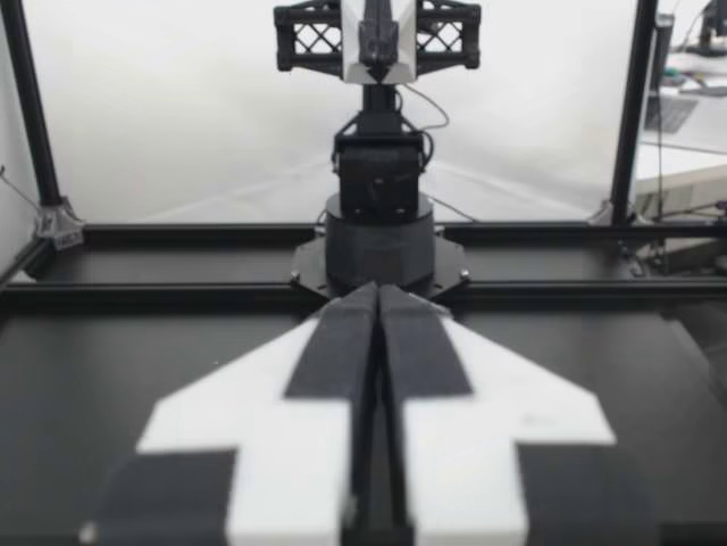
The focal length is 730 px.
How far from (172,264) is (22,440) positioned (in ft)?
1.066

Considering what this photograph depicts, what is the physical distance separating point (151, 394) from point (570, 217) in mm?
610

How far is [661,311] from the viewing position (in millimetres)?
770

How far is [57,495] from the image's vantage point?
537mm

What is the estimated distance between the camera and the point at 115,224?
0.957m

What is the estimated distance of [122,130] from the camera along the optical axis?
3.106ft

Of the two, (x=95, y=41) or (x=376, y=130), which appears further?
(x=95, y=41)

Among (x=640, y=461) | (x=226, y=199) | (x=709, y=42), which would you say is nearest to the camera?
(x=640, y=461)

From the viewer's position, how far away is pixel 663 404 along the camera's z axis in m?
0.628

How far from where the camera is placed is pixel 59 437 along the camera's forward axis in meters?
0.595

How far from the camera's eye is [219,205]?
1.028 metres

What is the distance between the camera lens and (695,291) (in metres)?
0.793

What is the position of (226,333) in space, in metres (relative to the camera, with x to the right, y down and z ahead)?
(-0.162, 0.066, 0.737)

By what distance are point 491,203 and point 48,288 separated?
574mm

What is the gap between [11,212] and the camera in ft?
2.823

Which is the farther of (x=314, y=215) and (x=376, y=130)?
(x=314, y=215)

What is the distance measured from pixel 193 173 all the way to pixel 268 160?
10.4 centimetres

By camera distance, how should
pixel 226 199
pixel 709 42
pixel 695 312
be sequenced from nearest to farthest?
pixel 695 312 → pixel 226 199 → pixel 709 42

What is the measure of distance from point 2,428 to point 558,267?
60.2 centimetres

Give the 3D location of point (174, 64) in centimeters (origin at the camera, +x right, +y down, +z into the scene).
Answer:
(-27.2, -26.3, 92.9)

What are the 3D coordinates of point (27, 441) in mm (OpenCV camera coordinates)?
(-293, 141, 591)

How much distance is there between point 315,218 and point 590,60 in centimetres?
43.4

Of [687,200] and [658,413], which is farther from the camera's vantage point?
[687,200]
